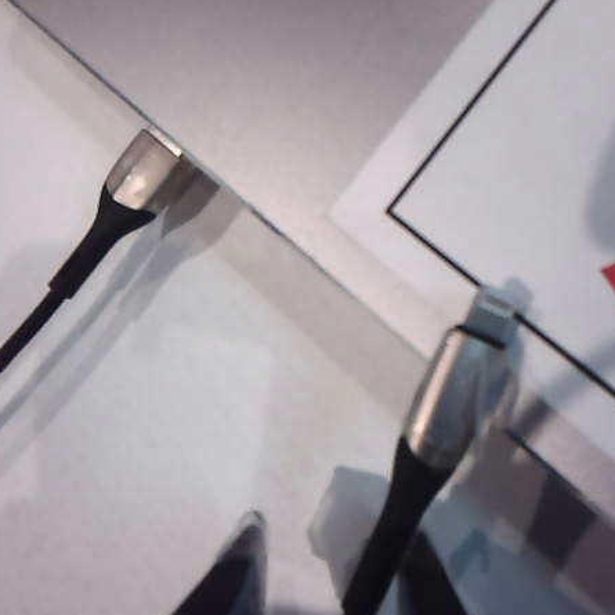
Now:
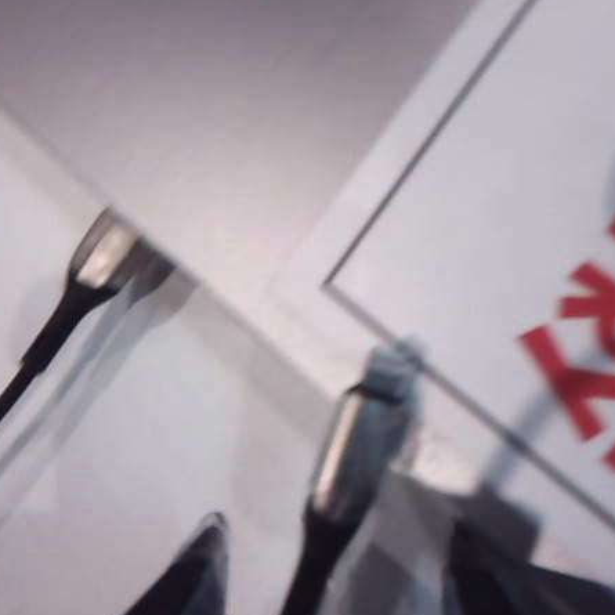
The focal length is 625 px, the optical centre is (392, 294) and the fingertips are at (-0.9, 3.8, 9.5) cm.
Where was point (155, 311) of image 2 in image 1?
[190, 242]
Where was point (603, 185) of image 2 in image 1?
out of view
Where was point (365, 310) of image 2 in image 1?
[432, 240]
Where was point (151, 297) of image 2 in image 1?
[185, 228]
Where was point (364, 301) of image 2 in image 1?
[430, 231]
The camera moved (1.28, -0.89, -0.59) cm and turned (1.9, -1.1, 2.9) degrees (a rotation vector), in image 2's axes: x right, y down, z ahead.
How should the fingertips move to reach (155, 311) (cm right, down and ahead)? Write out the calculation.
Match in image 1: (190, 242)
Lens distortion: small
With the camera's turn undone = (190, 242) rotated by (-1.9, 1.1, -2.9) degrees = (202, 273)
Parallax in x = 202 - 155 = 47 px
Pixels from centre = 202 - 392 = -190 px
Depth = (focal length * move right - pixels from centre * move ahead) / parallax = (625 * 1.28 - (-190) * (-0.59)) / 47 = (800 - 112.1) / 47 = 687.9 / 47 = 14.6 cm
Right of the camera = (x - centre x) * depth / focal length = (155 - 392) * 14.6 / 625 = -5.5 cm
Down from the camera = (y - centre y) * depth / focal length = (311 - 294) * 14.6 / 625 = 0.4 cm
From the fingertips = (right, down, depth) - fingertips = (-5.5, 0.4, 14.6) - (-0.9, 3.8, 9.5) = (-4.6, -3.4, 5.1) cm
If I closed now, would that point be between the fingertips? no
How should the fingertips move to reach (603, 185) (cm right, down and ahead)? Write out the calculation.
Match in image 1: out of view, so can't triangulate
Depth by eye ~ 9.9 cm
Right of the camera = (x - centre x) * depth / focal length = (603 - 392) * 9.9 / 625 = 3.3 cm
Down from the camera = (y - centre y) * depth / focal length = (185 - 294) * 9.9 / 625 = -1.7 cm
From the fingertips = (right, down, depth) - fingertips = (3.3, -1.7, 9.9) - (-0.9, 3.8, 9.5) = (4.2, -5.5, 0.4) cm
If I closed now, would that point be between the fingertips? no
